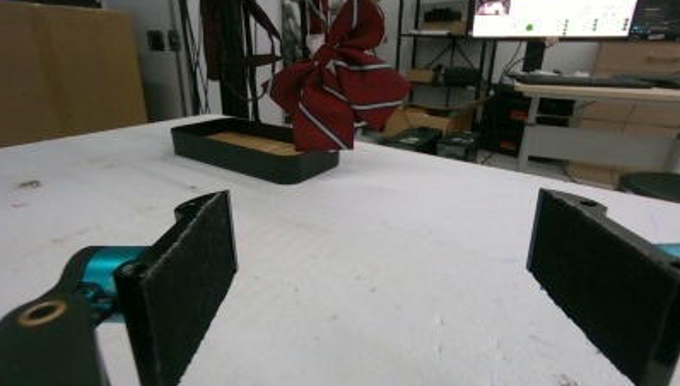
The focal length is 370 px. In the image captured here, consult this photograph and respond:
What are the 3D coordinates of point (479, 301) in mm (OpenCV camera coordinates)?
(79, 61, 208)

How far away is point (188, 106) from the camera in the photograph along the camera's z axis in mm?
2102

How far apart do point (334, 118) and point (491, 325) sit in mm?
239

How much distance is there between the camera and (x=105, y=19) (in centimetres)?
168.1

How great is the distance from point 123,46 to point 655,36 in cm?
225.9

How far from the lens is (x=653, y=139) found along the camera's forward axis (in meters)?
1.543

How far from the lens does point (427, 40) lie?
316.1 cm

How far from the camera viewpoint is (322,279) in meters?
0.225

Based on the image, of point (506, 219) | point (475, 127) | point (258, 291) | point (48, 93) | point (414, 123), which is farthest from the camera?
point (475, 127)

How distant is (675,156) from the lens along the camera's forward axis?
1491 millimetres

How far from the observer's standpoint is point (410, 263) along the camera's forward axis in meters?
0.243

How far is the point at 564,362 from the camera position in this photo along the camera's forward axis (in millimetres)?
169

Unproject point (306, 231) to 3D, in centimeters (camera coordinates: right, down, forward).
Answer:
(-2.5, 2.9, 28.1)

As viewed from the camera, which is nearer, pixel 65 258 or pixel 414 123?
pixel 65 258

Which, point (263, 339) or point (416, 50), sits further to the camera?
point (416, 50)

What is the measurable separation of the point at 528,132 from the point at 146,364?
1.872 metres

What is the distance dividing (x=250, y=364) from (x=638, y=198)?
38.1 centimetres

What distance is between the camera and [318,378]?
0.523 feet

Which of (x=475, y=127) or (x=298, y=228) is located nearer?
(x=298, y=228)

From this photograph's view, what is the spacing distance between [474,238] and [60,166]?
1.427 feet

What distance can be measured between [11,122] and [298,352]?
6.262ft

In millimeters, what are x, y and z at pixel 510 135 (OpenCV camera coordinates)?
(1241, -418, 2692)

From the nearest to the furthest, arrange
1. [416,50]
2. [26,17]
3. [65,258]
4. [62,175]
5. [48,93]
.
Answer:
[65,258]
[62,175]
[26,17]
[48,93]
[416,50]
